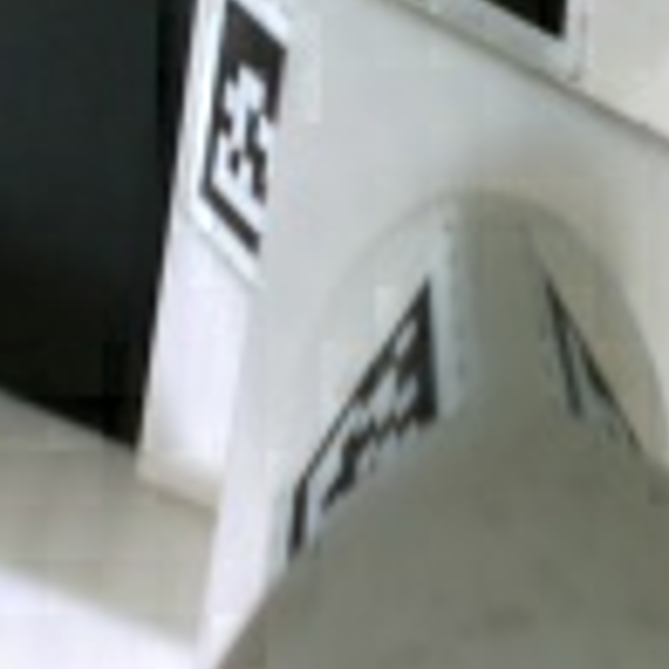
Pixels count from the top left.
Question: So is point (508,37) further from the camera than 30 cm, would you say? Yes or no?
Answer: No.

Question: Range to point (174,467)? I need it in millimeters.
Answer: 192

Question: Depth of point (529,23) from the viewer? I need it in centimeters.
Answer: 15.7

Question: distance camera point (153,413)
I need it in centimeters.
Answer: 19.2

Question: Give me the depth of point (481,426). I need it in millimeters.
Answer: 74

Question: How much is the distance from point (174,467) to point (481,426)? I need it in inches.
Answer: 4.9

